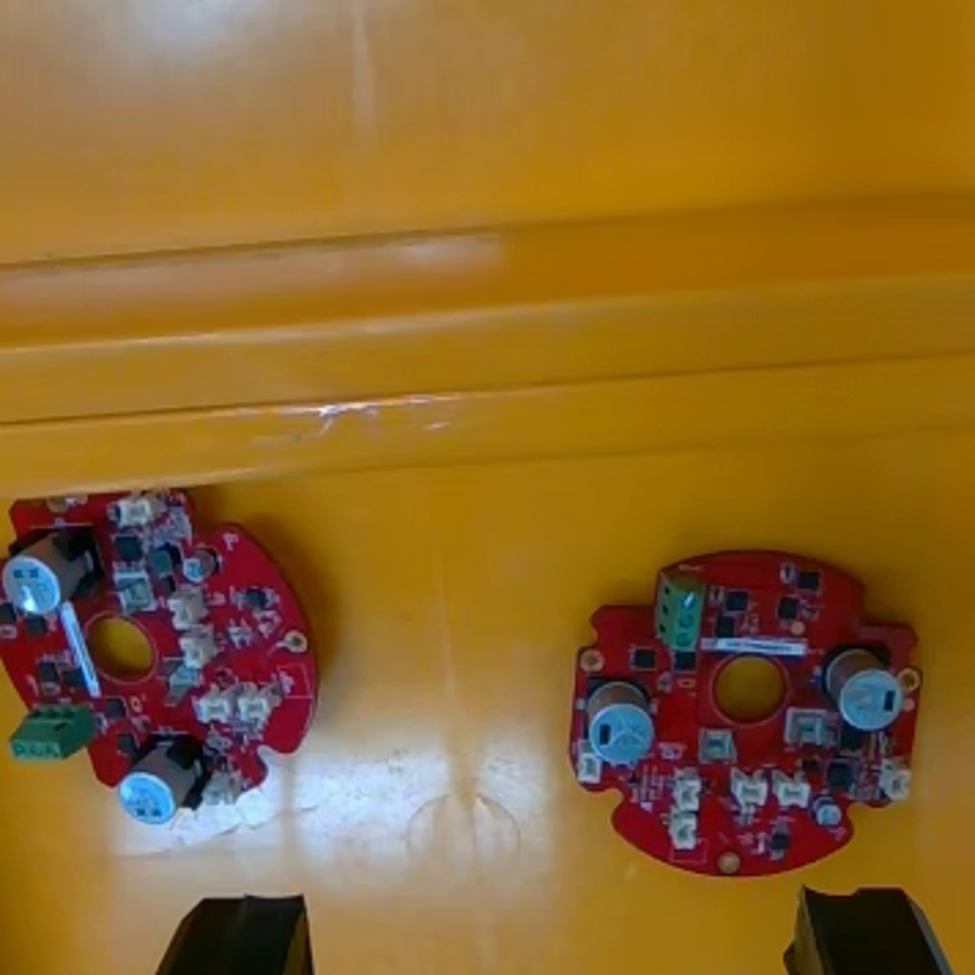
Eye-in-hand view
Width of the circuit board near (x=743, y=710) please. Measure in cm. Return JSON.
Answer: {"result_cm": 8.9}
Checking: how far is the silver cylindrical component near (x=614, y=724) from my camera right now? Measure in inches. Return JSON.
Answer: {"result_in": 10.4}
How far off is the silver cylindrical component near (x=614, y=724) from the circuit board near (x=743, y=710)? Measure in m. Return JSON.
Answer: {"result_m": 0.041}
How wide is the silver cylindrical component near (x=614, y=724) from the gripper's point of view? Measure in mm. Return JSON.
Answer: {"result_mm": 16}
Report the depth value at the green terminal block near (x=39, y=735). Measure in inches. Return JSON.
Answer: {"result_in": 11.0}
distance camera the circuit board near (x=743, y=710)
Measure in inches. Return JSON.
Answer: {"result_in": 11.2}
